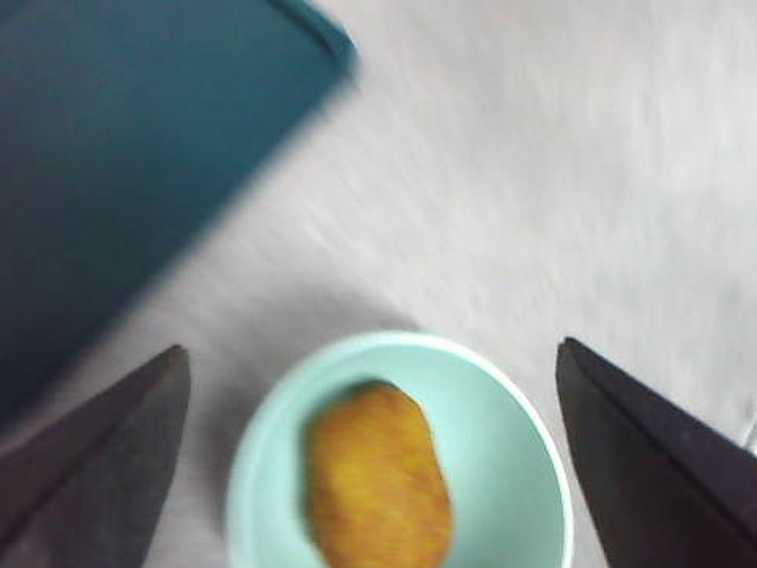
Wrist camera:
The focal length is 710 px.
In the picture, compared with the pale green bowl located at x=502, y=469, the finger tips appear higher.
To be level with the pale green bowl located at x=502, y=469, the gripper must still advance 12.9 centimetres.
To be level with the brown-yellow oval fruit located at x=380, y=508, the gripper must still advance 9.7 centimetres.
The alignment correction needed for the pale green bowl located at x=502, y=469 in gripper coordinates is 5.0 centimetres to the right and 13.8 centimetres down.
